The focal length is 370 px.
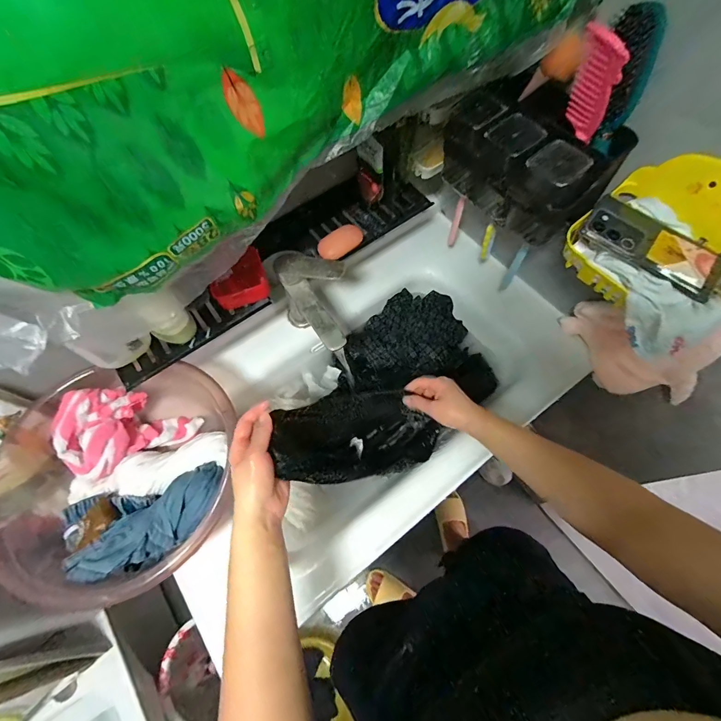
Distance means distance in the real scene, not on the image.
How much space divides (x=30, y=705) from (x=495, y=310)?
1.221 meters

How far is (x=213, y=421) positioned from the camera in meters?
0.664

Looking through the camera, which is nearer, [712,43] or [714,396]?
[712,43]

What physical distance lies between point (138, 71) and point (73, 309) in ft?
0.765

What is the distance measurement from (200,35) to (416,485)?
23.72 inches

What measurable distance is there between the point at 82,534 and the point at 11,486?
0.448 feet

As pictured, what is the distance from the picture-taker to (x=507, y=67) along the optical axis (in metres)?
0.412

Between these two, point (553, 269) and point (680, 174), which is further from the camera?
point (553, 269)

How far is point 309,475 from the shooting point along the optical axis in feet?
1.449

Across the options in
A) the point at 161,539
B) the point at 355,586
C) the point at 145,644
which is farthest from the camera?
the point at 355,586

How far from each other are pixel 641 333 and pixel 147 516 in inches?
27.92

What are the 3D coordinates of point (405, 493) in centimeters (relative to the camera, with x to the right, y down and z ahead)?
(7.5, 22.2, 61.6)

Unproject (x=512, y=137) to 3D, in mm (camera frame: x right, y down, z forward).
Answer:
(200, -293, 486)

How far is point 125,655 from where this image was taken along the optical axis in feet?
2.819

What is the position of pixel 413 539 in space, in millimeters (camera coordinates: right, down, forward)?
(183, 615, 1269)

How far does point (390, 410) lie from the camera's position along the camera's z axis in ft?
1.890

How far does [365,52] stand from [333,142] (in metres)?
0.083

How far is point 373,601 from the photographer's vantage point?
3.820 feet

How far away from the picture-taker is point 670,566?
327 mm

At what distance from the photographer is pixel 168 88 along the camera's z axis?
0.271 meters

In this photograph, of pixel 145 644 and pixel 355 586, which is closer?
pixel 145 644

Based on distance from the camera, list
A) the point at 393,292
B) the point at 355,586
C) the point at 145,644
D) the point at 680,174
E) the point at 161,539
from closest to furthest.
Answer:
the point at 680,174 < the point at 161,539 < the point at 393,292 < the point at 145,644 < the point at 355,586

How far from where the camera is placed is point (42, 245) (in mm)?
284
